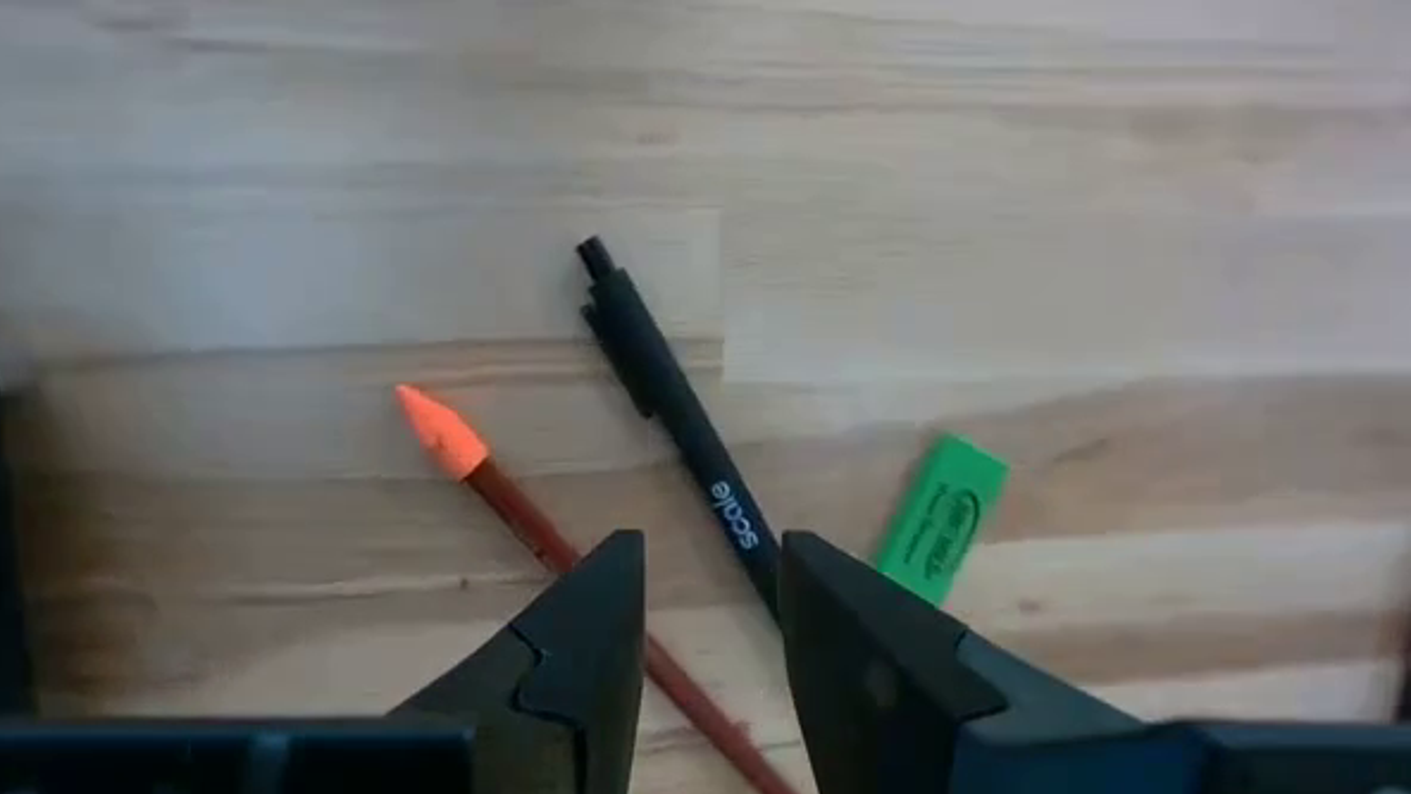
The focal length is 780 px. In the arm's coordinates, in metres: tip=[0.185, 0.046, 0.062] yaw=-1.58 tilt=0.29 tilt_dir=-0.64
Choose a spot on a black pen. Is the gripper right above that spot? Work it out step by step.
Black pen: at (630, 337)
Going straight down, the gripper lands at: (639, 478)
Offset right in the image ~ -0.003 m
Offset up in the image ~ 0.033 m
Image right, in the arm's axes = (cos(yaw), sin(yaw)) = (cos(-1.58), sin(-1.58)) = (-0.009, -1.000)
Image up, in the arm's axes = (-sin(yaw), cos(yaw)) = (1.000, -0.009)
Move = offset right * image right + offset up * image up = -0.003 * (-0.009, -1.000) + 0.033 * (1.000, -0.009) = (0.033, 0.003) m
Target = tip + move = (0.185, 0.046) + (0.033, 0.003) = (0.218, 0.049) m
Distance to move = sqrt(0.033**2 + 0.003**2) = 0.033 m
Lined up (within 0.02 m)? 0.033 >= 0.02, so no
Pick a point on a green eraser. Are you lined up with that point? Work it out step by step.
Green eraser: at (942, 513)
Going straight down, the gripper lands at: (639, 478)
Offset right in the image ~ 0.078 m
Offset up in the image ~ -0.011 m
Image right, in the arm's axes = (cos(yaw), sin(yaw)) = (cos(-1.58), sin(-1.58)) = (-0.009, -1.000)
Image up, in the arm's axes = (-sin(yaw), cos(yaw)) = (1.000, -0.009)
Move = offset right * image right + offset up * image up = 0.078 * (-0.009, -1.000) + (-0.011) * (1.000, -0.009) = (-0.012, -0.078) m
Target = tip + move = (0.185, 0.046) + (-0.012, -0.078) = (0.173, -0.032) m
Distance to move = sqrt((-0.012)**2 + (-0.078)**2) = 0.079 m
Lined up (within 0.02 m)? 0.079 >= 0.02, so no
